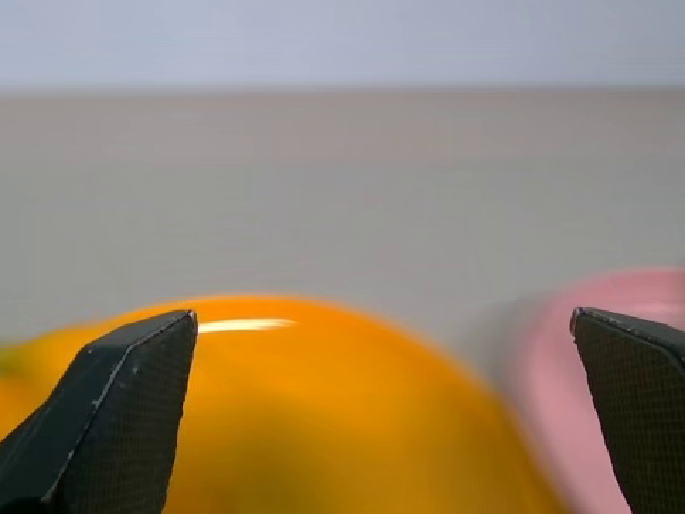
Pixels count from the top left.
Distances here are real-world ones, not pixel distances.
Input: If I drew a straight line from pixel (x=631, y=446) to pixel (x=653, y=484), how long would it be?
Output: Somewhere around 0.3 inches.
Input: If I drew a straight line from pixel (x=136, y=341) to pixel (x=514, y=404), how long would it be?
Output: Somewhere around 7.1 inches.
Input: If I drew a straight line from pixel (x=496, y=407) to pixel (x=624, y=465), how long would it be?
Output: Somewhere around 5.2 inches.
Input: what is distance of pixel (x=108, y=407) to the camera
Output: I'd say 2.6 inches.
